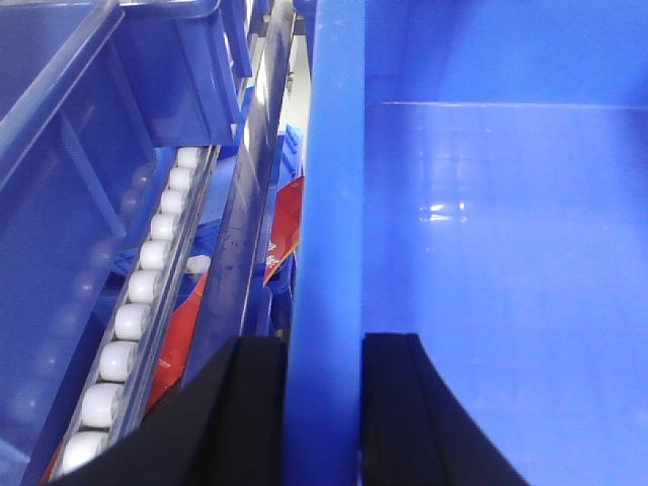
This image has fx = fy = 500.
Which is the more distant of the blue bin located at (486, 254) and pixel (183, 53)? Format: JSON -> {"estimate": "pixel (183, 53)"}
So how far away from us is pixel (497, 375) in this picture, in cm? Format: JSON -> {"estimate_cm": 25.8}
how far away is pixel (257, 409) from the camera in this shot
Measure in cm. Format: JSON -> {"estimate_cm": 8.7}
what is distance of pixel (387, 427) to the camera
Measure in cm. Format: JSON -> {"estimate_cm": 7.9}
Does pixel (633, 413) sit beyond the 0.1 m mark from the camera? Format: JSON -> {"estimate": true}
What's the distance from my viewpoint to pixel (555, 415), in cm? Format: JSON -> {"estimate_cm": 25.1}
